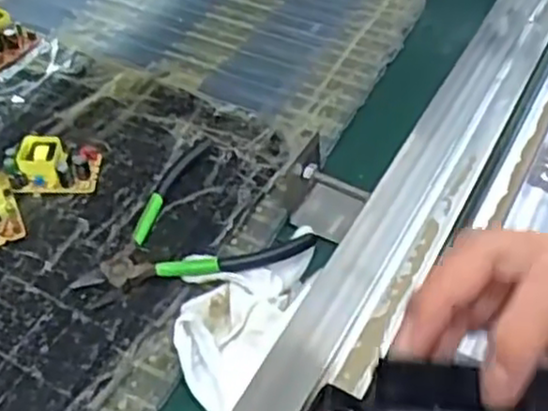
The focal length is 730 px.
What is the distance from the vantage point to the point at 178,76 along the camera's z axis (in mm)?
609

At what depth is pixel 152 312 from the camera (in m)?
0.452

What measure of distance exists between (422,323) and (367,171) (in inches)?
12.29

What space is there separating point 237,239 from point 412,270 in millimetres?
128

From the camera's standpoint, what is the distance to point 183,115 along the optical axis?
0.571 metres

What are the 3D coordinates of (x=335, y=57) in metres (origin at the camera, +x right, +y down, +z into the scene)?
(0.053, -0.127, 0.625)

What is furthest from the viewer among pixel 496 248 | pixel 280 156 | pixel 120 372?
pixel 280 156

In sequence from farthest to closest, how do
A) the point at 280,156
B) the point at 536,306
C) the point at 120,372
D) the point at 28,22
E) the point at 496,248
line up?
the point at 28,22, the point at 280,156, the point at 120,372, the point at 496,248, the point at 536,306

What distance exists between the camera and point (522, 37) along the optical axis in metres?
0.568

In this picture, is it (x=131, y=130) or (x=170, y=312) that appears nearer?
(x=170, y=312)

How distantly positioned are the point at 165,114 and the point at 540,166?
0.281m

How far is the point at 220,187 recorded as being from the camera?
52.3 cm

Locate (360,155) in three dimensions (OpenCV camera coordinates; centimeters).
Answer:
(6.7, -3.9, 56.2)

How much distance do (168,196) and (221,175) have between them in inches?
1.66

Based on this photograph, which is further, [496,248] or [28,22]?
[28,22]

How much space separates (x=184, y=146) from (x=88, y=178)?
0.074 meters

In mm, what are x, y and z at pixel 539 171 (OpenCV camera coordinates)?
(172, -22, 468)

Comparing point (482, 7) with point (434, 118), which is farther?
point (482, 7)

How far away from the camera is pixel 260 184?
52.4cm

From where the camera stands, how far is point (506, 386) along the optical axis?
0.748 ft

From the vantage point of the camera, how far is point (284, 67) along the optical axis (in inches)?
24.56

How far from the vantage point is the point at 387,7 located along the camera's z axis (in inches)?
26.71

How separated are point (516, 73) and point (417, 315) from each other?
0.345 m
